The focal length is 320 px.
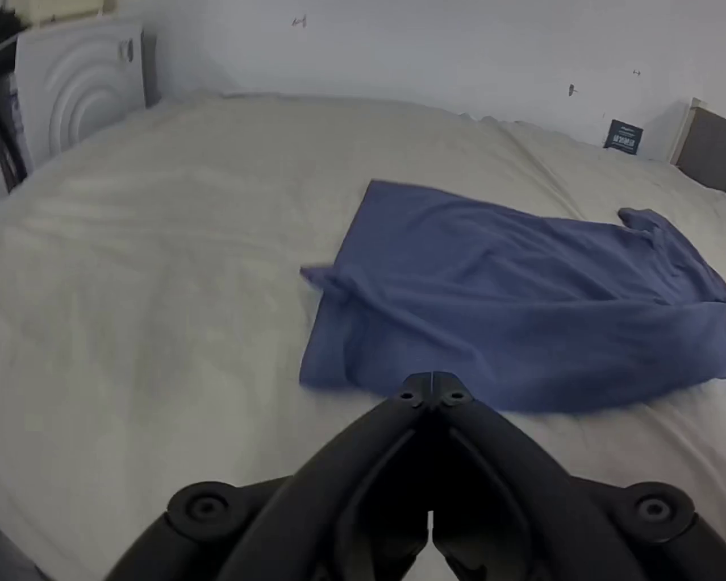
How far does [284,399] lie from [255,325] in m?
0.075

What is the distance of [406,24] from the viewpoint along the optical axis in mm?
794

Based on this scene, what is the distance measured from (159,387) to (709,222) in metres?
1.094

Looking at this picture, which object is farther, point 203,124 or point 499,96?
point 499,96

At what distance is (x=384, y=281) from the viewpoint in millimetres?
321

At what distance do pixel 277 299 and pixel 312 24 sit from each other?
3.389ft

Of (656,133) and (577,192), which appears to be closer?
(577,192)

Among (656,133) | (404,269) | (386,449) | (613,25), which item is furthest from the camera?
(656,133)

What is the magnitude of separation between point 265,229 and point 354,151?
286mm

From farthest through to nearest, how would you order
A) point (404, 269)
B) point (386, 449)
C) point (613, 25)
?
1. point (613, 25)
2. point (404, 269)
3. point (386, 449)

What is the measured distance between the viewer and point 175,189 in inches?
16.93

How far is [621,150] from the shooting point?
36.78 inches

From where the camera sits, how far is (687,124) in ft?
2.361

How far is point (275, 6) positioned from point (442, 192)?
978 millimetres

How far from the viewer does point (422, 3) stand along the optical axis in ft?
2.413

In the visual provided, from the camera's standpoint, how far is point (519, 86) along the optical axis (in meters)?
0.866

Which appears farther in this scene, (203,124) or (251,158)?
(203,124)

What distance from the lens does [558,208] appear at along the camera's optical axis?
1.502 ft

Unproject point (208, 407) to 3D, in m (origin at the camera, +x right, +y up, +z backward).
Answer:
(-0.117, -0.090, -0.222)

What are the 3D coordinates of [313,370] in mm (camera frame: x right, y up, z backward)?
(-39, -63, -252)

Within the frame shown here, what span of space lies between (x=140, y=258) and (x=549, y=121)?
4.112ft

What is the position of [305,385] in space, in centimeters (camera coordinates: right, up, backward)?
(-4.5, -7.3, -24.3)

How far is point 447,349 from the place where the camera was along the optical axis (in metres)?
0.267
